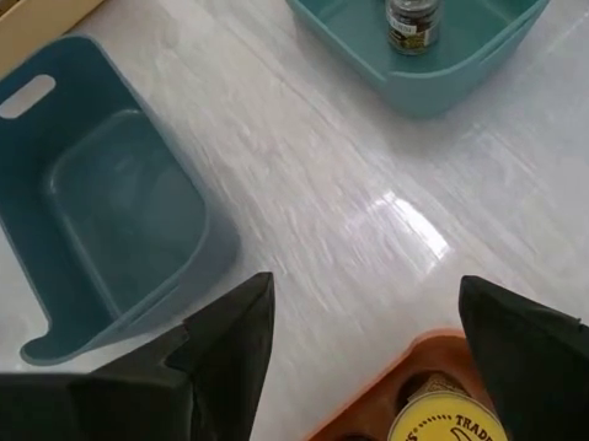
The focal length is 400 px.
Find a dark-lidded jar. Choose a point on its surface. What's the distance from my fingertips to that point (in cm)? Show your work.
Where the fingertips would meet: at (371, 290), depth ≈ 10.9 cm
Dark-lidded jar: at (413, 43), depth ≈ 30.4 cm
Ahead = object depth - fingertip depth = 30.4 - 10.9 = 19.5 cm
Right of the fingertips ≈ 5.1 cm
Down from the fingertips ≈ -15.5 cm
Straight-line distance = √(ahead² + right² + down²) = √(19.5² + 5.1² + (-15.5)²) = 25.4 cm
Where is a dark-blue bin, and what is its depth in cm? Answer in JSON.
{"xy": [121, 231], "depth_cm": 32.7}
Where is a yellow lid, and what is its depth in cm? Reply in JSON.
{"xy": [443, 417], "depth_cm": 16.0}
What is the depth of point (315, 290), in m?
0.29
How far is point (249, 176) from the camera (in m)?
0.32
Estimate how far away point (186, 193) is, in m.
0.33
